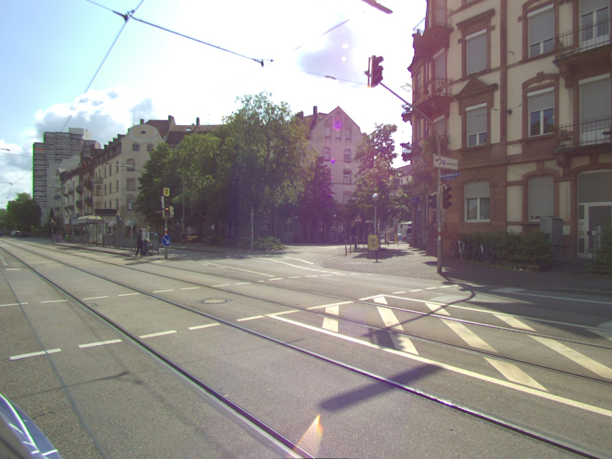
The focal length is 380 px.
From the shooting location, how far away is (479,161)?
1856cm

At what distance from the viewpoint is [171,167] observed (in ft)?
158

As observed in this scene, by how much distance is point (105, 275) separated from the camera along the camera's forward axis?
524 inches

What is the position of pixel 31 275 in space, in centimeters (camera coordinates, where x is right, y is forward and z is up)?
(-942, 1352, -153)

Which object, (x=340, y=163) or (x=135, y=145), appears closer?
(x=340, y=163)

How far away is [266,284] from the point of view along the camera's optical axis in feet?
35.2

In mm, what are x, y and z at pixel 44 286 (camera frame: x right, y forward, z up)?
(-7090, 10692, -1509)

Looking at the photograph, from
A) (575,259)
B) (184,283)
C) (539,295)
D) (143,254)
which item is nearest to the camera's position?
(539,295)

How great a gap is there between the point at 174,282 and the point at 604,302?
1068 cm

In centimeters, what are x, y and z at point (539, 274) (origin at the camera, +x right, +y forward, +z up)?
(760, 1212, -141)

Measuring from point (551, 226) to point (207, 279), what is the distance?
13.0 m

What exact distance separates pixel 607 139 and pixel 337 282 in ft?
42.6

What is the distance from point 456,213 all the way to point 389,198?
783 cm

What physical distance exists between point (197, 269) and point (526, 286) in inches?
449

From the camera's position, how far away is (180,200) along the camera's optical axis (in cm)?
4051

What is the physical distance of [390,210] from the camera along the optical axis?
2630 cm

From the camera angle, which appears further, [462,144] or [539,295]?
[462,144]

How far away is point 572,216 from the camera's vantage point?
620 inches

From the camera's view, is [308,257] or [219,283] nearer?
[219,283]

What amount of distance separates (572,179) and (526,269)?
17.9 feet

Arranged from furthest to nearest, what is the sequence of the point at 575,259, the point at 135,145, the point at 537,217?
the point at 135,145, the point at 537,217, the point at 575,259

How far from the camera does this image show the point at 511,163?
17.6 metres

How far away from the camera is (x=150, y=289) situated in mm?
9967
